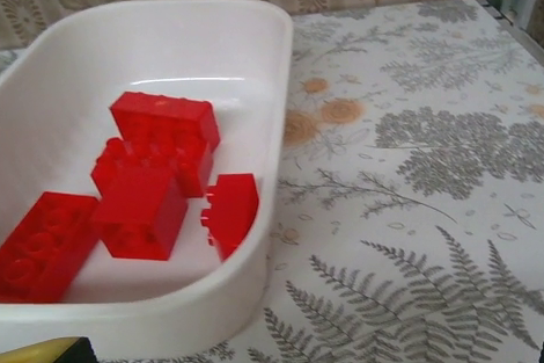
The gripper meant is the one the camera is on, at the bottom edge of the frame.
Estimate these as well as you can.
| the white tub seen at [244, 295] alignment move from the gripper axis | left 3.0 centimetres, down 5.1 centimetres |
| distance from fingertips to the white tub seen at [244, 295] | 10.2 centimetres |
